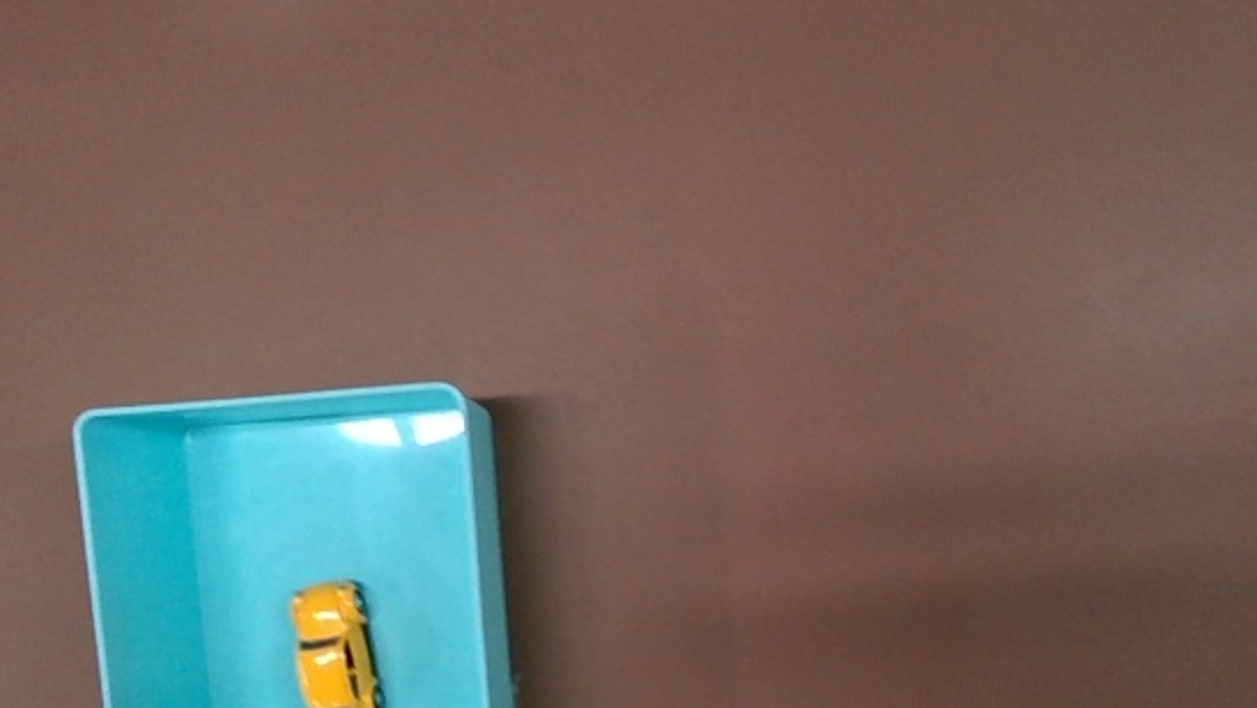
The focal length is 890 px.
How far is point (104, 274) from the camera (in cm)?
62.6
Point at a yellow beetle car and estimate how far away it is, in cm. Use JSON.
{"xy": [336, 665], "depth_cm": 59.7}
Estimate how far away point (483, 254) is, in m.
0.606
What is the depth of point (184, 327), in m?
0.625
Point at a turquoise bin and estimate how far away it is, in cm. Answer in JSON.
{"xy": [224, 504], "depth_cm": 63.2}
